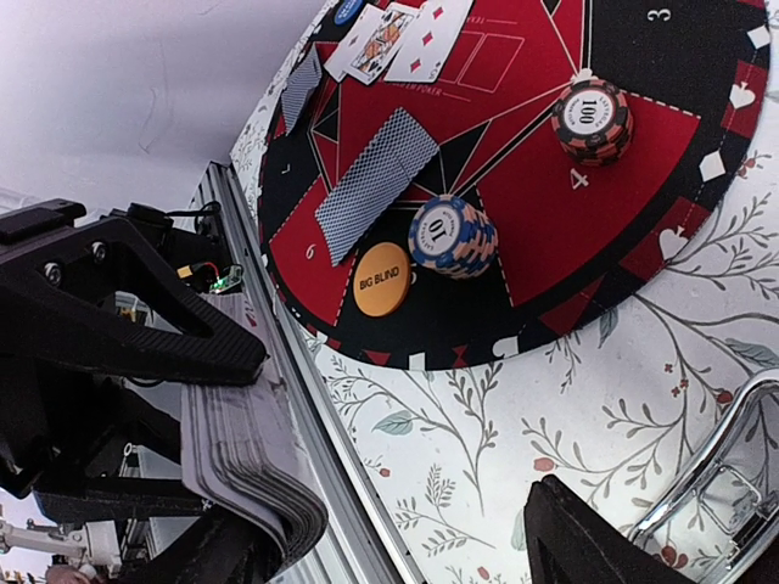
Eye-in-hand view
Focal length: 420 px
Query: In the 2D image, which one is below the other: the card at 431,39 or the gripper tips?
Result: In the 2D image, the gripper tips are below the card at 431,39.
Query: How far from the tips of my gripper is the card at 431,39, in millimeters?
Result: 318 mm, roughly.
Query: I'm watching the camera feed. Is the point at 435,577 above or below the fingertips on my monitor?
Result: In the 2D image, the point at 435,577 is below the fingertips.
